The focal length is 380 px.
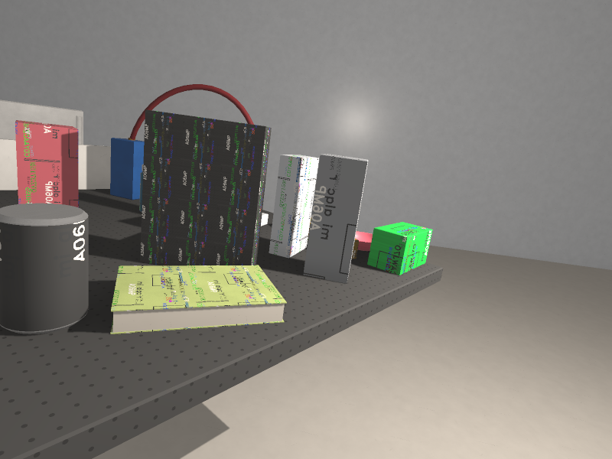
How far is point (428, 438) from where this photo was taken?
1.199m

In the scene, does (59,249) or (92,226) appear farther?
(92,226)

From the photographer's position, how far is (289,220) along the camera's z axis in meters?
0.656

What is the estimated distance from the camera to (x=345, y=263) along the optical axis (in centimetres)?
57.8

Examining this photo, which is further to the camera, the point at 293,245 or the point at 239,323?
the point at 293,245

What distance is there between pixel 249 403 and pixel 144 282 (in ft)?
3.151

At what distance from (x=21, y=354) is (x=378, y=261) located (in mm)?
520

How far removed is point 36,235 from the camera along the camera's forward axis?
32.6cm

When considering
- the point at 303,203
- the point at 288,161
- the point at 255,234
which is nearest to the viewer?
the point at 255,234

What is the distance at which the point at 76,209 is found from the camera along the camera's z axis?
14.71 inches

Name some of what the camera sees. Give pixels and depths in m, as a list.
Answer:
- box [202, 190]: 0.527 m
- book [193, 297]: 0.411 m
- can [43, 267]: 0.335 m

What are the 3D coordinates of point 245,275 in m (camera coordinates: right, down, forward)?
(-0.079, 0.061, 0.494)

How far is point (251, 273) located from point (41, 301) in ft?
0.764

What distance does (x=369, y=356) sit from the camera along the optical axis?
1628mm

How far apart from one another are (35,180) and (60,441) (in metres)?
0.402

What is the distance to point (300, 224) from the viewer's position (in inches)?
27.06

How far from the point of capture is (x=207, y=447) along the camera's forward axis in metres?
1.051

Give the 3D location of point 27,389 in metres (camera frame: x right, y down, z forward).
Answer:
(-0.208, 0.120, 0.282)
